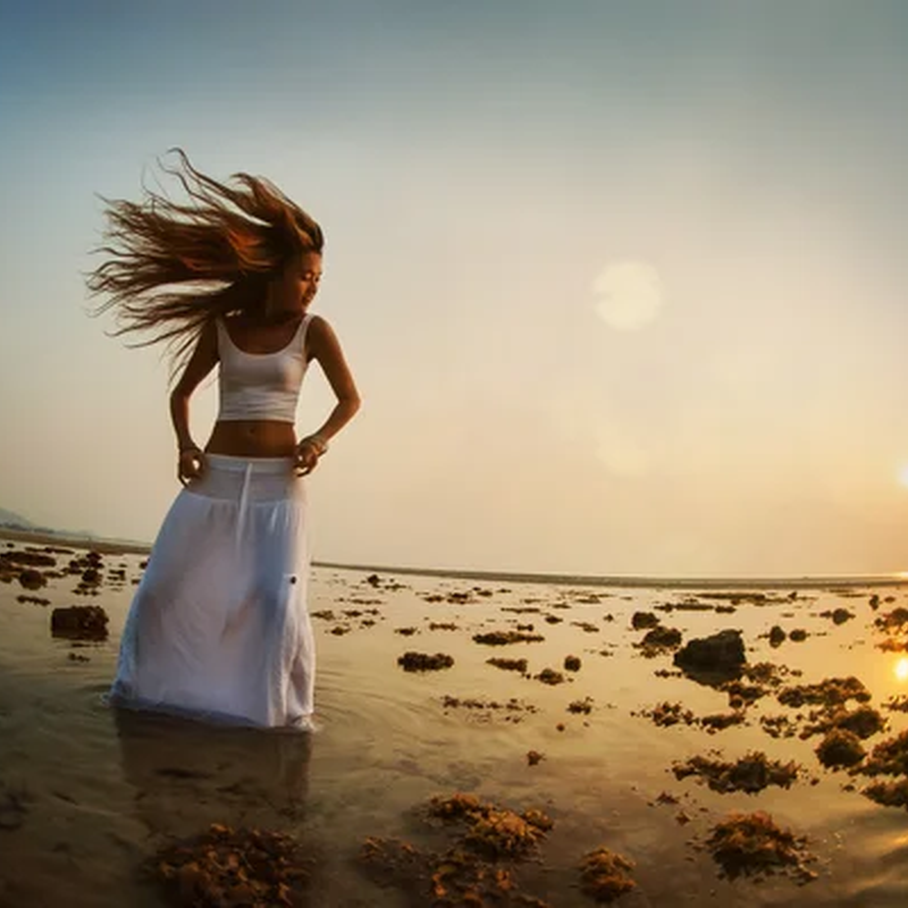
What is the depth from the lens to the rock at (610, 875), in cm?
404.9
